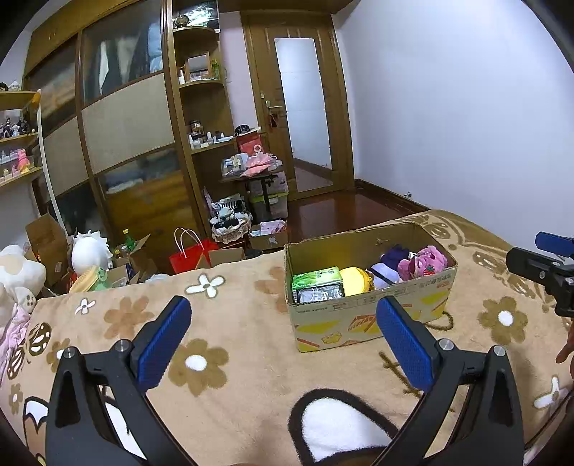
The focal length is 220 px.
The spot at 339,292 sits 27.8 cm from the camera.
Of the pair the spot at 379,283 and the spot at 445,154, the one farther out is the spot at 445,154.
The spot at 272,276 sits 46.9 cm from the camera.
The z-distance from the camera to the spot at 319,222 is 171.7 cm.
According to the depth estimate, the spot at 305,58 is 161.3 cm from the camera.
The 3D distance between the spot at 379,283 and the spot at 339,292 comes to 9.3 cm.
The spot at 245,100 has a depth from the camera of 162.8 cm.
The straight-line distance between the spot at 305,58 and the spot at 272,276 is 210.9 cm.
